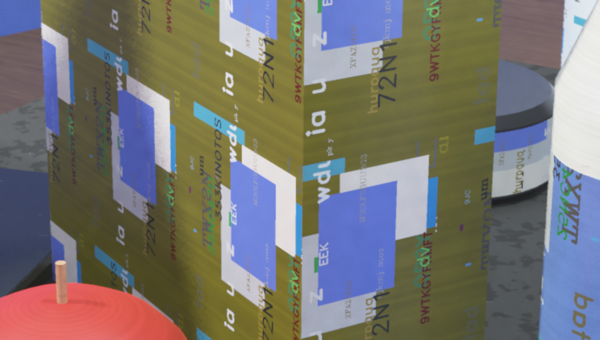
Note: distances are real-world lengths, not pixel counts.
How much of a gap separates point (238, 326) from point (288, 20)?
0.095m

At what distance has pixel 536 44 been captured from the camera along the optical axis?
13.156 feet

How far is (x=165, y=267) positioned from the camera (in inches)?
20.23

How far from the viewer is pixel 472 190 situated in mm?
465

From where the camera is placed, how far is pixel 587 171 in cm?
42.0

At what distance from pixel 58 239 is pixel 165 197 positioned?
0.088 meters

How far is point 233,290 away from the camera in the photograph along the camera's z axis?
47.8 centimetres

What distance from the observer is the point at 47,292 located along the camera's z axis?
430 mm

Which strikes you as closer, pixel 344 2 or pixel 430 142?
pixel 344 2

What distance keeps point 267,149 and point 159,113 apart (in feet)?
0.198

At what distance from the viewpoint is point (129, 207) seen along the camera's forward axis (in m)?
0.528

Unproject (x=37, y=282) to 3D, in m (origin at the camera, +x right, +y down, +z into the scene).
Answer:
(-0.086, 0.037, 0.583)

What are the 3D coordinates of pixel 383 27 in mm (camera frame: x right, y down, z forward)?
(20, -35, 433)

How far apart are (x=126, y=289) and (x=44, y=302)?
118 mm

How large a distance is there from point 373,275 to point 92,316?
7.8 cm

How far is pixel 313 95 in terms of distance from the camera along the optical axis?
429 mm

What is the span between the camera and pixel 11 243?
0.602 meters

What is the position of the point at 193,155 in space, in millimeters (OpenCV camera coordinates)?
(-29, -4, 485)

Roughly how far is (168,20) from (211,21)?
0.025 meters
